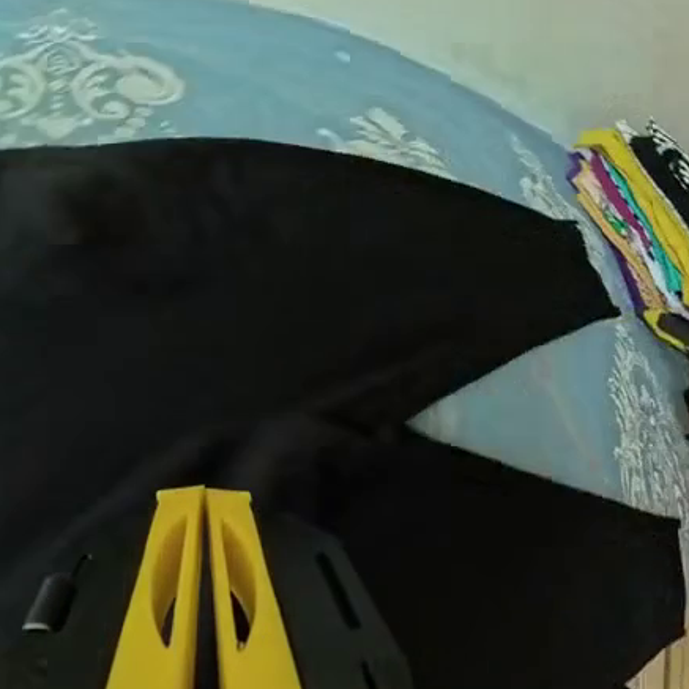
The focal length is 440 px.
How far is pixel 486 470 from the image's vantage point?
0.38m

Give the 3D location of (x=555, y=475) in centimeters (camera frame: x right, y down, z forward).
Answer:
(23.1, 11.8, 44.9)

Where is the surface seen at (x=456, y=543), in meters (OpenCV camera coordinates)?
(0.089, 0.137, 0.308)

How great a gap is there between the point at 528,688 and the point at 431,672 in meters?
0.14

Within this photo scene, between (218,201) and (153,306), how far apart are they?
12.0 cm

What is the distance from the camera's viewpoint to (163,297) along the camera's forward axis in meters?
0.29

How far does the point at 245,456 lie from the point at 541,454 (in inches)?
13.12

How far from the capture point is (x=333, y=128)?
54.2 cm

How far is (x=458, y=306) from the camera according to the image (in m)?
0.47

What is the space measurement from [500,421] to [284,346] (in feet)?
0.76

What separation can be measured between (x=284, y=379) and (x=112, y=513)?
0.15 meters

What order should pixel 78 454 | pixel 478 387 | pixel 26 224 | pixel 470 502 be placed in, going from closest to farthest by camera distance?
pixel 78 454 → pixel 26 224 → pixel 470 502 → pixel 478 387

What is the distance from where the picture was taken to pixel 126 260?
0.29 meters

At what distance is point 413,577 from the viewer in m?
0.27

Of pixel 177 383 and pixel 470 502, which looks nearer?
pixel 177 383

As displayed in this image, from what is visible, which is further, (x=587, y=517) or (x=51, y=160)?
(x=587, y=517)

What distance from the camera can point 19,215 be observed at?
25.6 cm

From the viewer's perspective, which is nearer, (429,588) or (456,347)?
(429,588)

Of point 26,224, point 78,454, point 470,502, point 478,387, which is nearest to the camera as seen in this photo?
point 78,454

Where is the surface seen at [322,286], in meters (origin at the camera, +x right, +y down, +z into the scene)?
(-0.016, -0.047, 0.374)

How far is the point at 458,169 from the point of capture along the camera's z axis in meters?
0.66

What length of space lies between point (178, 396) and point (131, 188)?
0.17m

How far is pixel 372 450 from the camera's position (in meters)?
0.30
